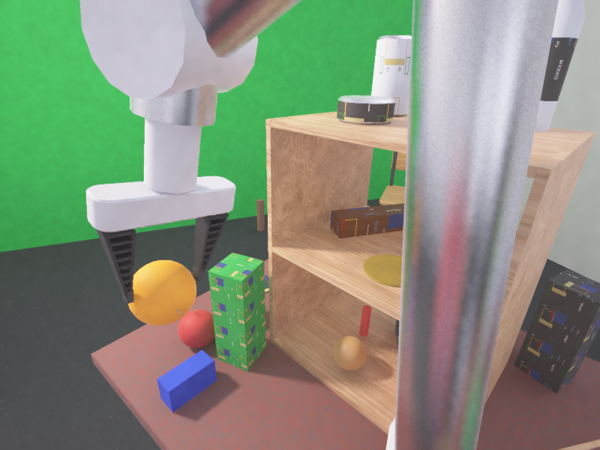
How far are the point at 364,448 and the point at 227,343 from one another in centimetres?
28.4

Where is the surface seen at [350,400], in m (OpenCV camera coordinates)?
(0.086, 0.296, 0.572)

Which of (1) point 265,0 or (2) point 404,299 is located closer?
(1) point 265,0

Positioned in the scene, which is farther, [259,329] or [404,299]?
[259,329]

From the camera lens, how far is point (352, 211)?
0.656 meters

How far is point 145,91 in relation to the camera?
27.0cm

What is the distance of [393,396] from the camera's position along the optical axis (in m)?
0.580

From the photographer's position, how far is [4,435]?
4.250 ft

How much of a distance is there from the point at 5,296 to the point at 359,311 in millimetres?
2321

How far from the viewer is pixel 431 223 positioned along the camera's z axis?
0.229m

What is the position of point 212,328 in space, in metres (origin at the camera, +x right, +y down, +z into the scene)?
(-0.172, 0.204, 0.667)

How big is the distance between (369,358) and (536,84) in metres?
0.575

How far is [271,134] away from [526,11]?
1.266 feet

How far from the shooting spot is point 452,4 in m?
0.179

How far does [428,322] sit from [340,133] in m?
0.258

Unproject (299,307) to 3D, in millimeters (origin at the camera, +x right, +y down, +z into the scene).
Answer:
(-1, 176, 727)

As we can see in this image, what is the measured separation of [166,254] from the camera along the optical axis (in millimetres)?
2552

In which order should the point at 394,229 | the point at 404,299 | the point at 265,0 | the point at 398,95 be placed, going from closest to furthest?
1. the point at 265,0
2. the point at 404,299
3. the point at 398,95
4. the point at 394,229

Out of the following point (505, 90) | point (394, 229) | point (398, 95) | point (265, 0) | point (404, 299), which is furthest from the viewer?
point (394, 229)

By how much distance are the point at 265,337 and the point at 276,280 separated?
126 mm

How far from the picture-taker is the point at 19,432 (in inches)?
51.46

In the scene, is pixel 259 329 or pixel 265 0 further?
pixel 259 329

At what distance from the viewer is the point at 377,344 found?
689mm
